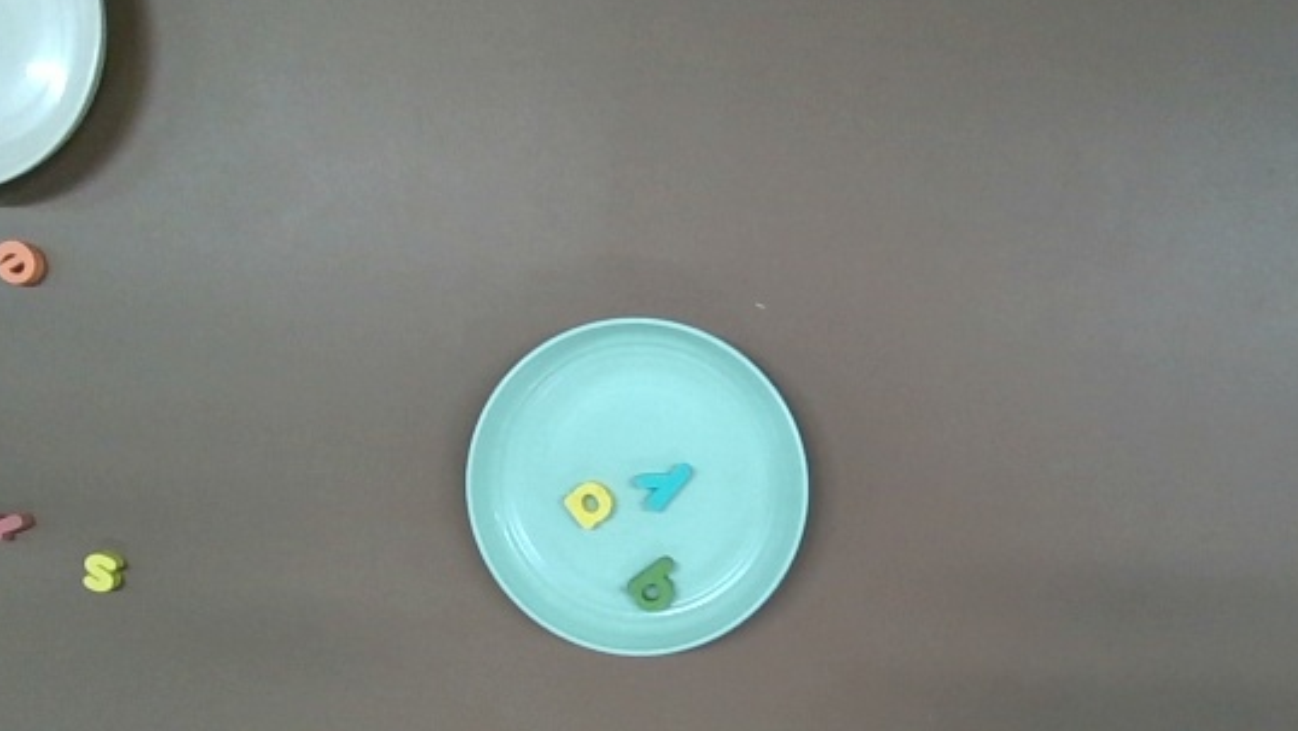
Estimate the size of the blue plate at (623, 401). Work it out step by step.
True span ≈ 19.8 cm
Opposite edges: (466, 487), (807, 487)
Span in the image = 807 - 466 = 341 px
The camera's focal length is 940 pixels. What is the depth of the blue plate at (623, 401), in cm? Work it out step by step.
Depth = focal length · true span / span in the image = 940 · 19.8 / 341 = 54.6 cm
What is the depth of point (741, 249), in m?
0.543
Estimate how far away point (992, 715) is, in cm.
57.6
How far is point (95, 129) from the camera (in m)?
0.549
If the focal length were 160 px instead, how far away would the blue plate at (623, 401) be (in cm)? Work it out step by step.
Depth = focal length · true span / span in the image = 160 · 19.8 / 341 = 9.3 cm
